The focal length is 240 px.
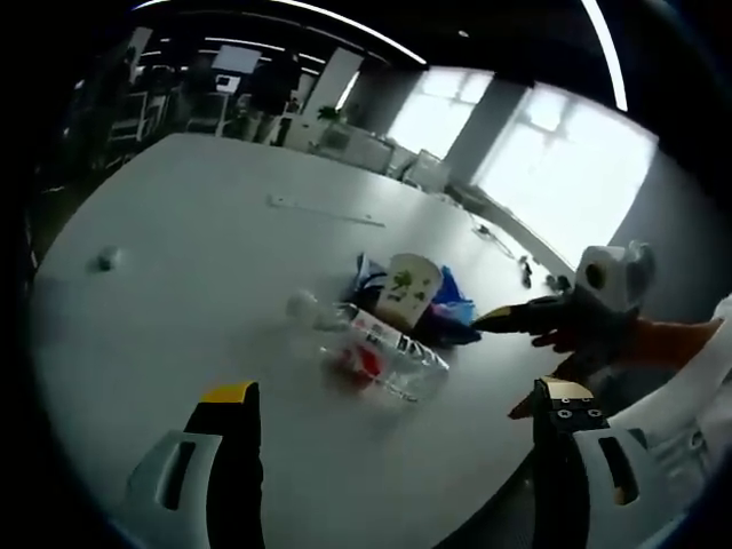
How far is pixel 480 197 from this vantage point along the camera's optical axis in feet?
8.350

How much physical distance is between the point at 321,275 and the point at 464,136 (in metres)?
3.246

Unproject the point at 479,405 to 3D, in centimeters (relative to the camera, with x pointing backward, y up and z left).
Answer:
(-28.0, -16.4, -11.9)

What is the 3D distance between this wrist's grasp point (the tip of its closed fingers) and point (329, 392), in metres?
0.116

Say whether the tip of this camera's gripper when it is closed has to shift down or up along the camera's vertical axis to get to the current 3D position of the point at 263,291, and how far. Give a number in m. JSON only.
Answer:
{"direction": "up", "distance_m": 0.040}

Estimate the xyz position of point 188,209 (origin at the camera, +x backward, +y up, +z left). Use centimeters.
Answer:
(-29.0, 12.3, 34.3)

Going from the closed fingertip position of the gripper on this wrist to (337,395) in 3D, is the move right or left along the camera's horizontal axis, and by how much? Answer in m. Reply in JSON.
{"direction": "left", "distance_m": 0.048}

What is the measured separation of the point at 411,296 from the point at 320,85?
19.416ft

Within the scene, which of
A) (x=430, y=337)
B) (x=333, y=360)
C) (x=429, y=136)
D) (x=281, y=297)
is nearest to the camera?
(x=333, y=360)

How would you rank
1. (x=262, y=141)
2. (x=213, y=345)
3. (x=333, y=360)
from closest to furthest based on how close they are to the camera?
(x=213, y=345)
(x=333, y=360)
(x=262, y=141)

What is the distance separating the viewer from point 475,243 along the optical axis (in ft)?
3.150

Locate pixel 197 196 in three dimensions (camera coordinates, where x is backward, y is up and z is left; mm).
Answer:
(-329, 163, 366)

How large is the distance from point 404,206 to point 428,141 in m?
3.195

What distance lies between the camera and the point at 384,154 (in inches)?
79.56

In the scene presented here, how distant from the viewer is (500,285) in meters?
0.703

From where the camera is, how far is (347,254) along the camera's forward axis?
0.418 m

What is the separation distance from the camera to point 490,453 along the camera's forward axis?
0.221m

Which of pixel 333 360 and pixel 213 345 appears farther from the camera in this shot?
pixel 333 360

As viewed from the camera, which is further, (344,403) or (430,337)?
(430,337)

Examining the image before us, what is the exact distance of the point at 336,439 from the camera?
0.576 feet

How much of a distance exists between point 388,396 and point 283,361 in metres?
0.114

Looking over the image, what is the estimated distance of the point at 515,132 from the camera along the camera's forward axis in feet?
7.248

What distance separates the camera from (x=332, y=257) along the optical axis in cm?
38.8

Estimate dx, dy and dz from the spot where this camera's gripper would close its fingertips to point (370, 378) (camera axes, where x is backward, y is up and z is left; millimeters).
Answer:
(-102, -44, 18)

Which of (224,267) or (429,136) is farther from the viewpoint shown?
(429,136)

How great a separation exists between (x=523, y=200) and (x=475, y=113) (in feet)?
4.807

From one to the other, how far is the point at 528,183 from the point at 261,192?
2620 mm
